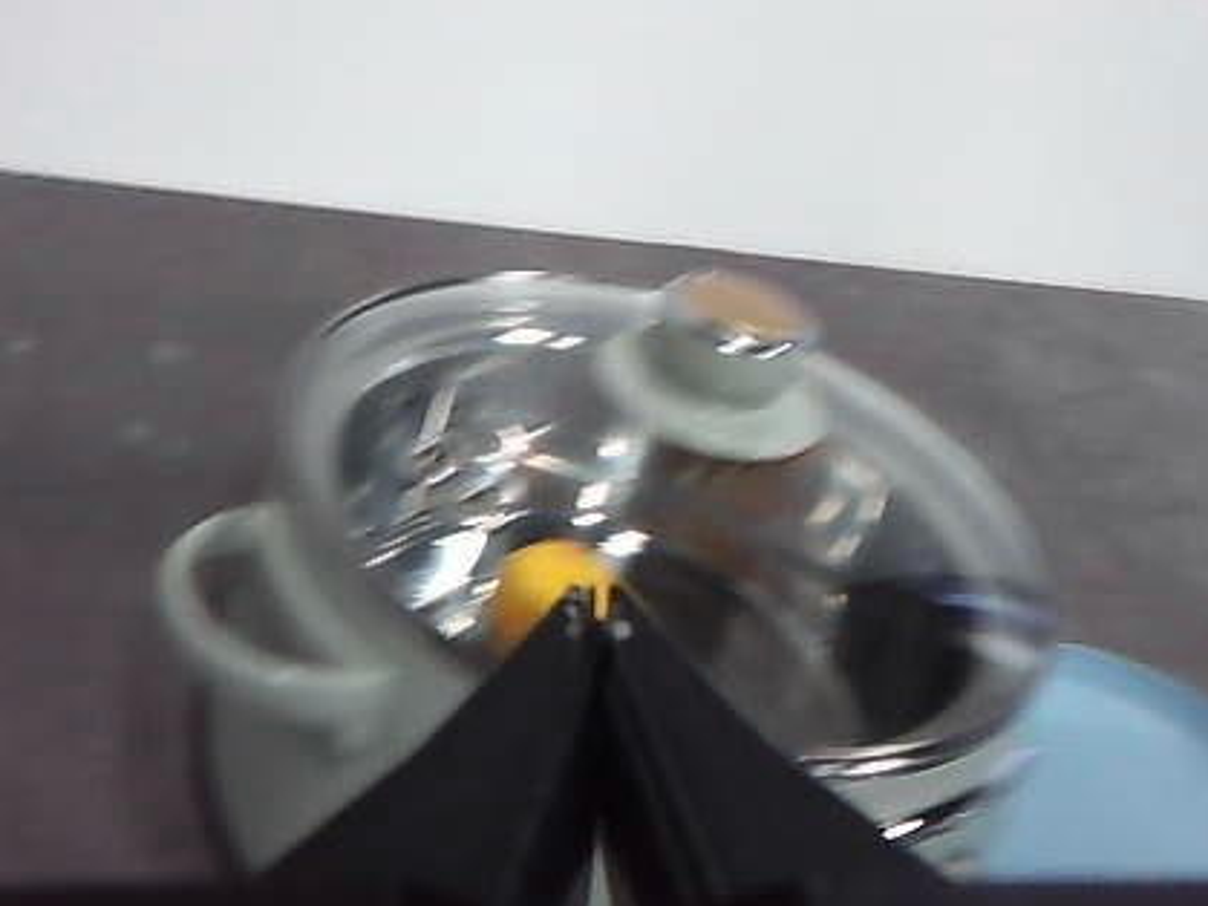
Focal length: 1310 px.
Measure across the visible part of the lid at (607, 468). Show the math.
Actual span: about 23.5 cm
Opposite edges: (296, 374), (1049, 602)
Span in the image = sqrt((1049 - 296)^2 + (602 - 374)^2) = 787 px
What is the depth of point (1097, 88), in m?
1.01
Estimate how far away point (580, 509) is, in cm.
46.6
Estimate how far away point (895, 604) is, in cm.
44.6
